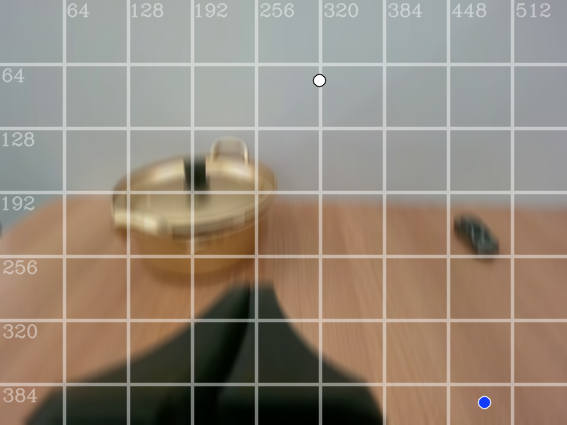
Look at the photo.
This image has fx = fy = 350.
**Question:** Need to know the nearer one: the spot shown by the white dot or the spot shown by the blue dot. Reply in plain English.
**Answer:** The spot shown by the blue dot is nearer the lens.

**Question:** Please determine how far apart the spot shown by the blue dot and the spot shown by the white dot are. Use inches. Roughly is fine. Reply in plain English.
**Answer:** Around 14 inches, point to point.

